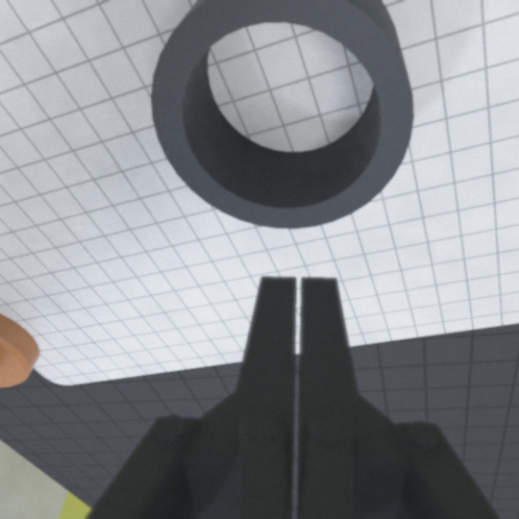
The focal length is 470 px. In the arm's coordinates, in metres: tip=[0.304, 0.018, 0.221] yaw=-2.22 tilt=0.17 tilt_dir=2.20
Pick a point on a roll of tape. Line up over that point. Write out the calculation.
Roll of tape: at (263, 170)
Going straight down, the gripper lands at: (316, 93)
Offset right in the image ≈ -0.023 m
Offset up in the image ≈ -0.030 m
Image right, in the arm's axes = (cos(yaw), sin(yaw)) = (cos(-2.22), sin(-2.22)) = (-0.605, -0.797)
Image up, in the arm's axes = (-sin(yaw), cos(yaw)) = (0.797, -0.605)
Move = offset right × image right + offset up × image up = -0.023 × (-0.605, -0.797) + (-0.030) × (0.797, -0.605) = (-0.010, 0.036) m
New position = tip + move = (0.304, 0.018) + (-0.010, 0.036) = (0.294, 0.054) m
Distance to move = √((-0.010)² + 0.036²) = 0.037 m
Lined up before moving (within 0.02 m)? 0.037 ≥ 0.02, so no
